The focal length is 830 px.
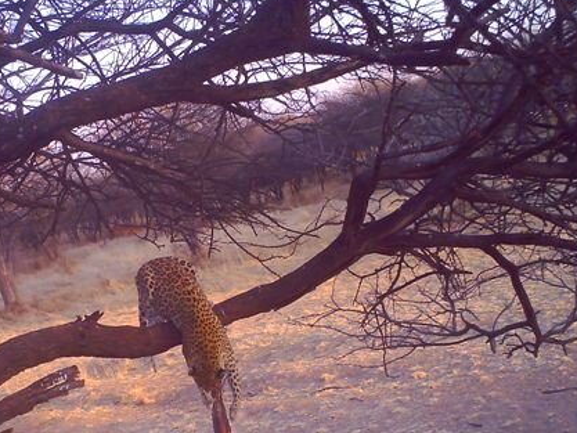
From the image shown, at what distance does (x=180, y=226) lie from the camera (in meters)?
6.08

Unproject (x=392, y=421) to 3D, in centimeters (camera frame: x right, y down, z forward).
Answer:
(124, 246, 999)

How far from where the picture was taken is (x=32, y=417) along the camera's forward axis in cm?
1347

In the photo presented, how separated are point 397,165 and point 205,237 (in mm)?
2507

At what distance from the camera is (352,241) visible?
4379mm

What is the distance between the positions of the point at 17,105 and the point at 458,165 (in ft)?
8.68

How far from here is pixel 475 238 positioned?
440 centimetres

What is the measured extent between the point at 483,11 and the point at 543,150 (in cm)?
73

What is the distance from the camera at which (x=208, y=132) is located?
279 inches

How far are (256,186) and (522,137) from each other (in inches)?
80.6

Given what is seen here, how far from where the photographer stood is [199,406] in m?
12.3

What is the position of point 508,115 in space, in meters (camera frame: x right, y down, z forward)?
(0.92, -0.42, 3.55)

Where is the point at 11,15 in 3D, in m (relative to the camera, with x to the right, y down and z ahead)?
(-1.89, -1.37, 5.59)

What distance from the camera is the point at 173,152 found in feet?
20.7

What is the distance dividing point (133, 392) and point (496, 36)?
11.3 m

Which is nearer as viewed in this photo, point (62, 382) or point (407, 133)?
point (62, 382)

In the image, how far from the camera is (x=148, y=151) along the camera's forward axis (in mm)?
5851

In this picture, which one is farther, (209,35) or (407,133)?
(407,133)

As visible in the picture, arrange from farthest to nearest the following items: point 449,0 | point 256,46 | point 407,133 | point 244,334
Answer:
point 244,334, point 407,133, point 256,46, point 449,0

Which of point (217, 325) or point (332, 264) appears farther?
point (217, 325)

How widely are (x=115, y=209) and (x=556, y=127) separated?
286 inches

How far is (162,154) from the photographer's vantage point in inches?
234

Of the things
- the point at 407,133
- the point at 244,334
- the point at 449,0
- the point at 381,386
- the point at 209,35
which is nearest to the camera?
the point at 449,0
